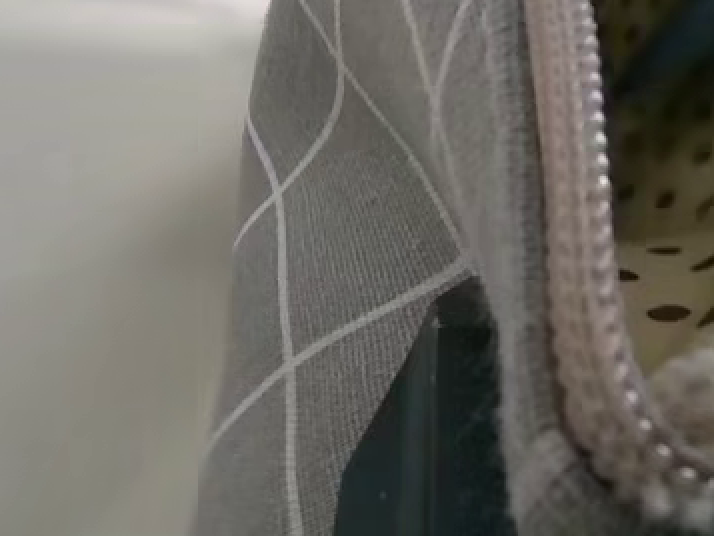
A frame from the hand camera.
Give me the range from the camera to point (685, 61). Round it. 13 cm
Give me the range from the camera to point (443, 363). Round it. 7 cm
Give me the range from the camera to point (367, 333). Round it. 10 cm
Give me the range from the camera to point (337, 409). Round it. 10 cm
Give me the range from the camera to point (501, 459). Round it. 6 cm
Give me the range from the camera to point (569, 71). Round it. 6 cm
